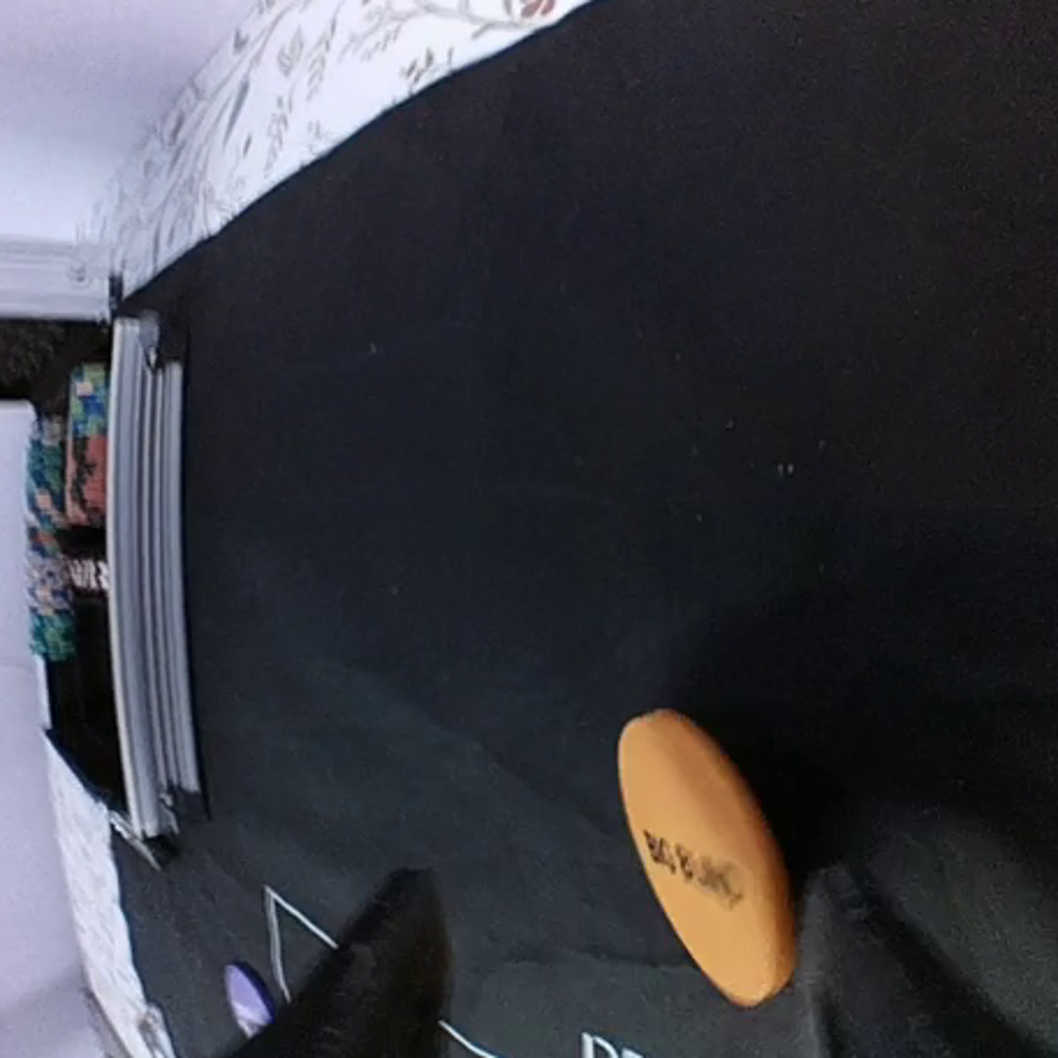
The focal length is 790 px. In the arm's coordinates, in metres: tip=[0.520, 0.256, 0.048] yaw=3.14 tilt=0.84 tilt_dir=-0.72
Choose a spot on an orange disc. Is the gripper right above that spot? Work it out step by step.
Orange disc: at (707, 857)
Spot straight below the gripper: (702, 861)
Error right in the picture: about 0.001 m
Error up in the picture: about 0.000 m
Picture right, in the arm's axes = (cos(yaw), sin(yaw)) = (cos(3.14), sin(3.14)) = (-1.000, 0.002)
Picture up, in the arm's axes = (-sin(yaw), cos(yaw)) = (-0.002, -1.000)
Move = error right * picture right + error up * picture up = 0.001 * (-1.000, 0.002) + 0.000 * (-0.002, -1.000) = (-0.001, 0.000) m
New position = tip + move = (0.520, 0.256) + (-0.001, 0.000) = (0.519, 0.256) m
Length of the move = sqrt((-0.001)^2 + 0.000^2) = 0.001 m
Lined up (within 0.02 m)? 0.001 < 0.02, so yes
